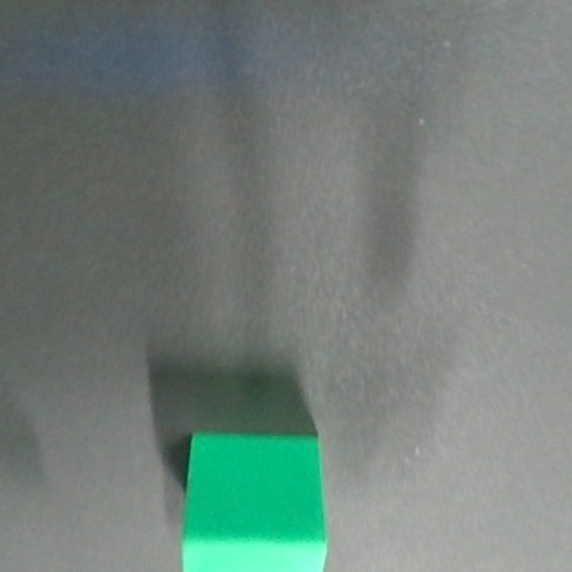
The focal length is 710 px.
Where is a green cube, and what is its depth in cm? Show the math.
Pixel: (253, 520)
Edge pixels: (184, 524), (326, 528)
Span in the image = sqrt((326 - 184)^2 + (528 - 524)^2) = 142 px
Real span ≈ 3.5 cm
Depth = focal length * real span / span in the image = 710 * 3.5 / 142 = 17.5 cm
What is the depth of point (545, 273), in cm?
15.8
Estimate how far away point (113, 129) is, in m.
0.133
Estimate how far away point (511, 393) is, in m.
0.184
